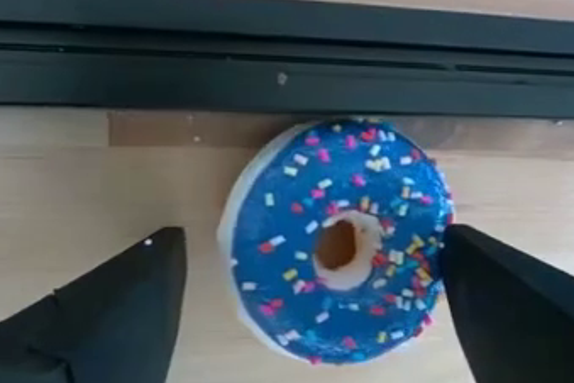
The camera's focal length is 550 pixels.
Prompt: In the real world, how wide is the blue-iced donut at (341, 170) in cm? Just the number.
Response: 4.1

Prompt: i need the depth for the blue-iced donut at (341, 170)
Use cm. Just the number.
Response: 10.0

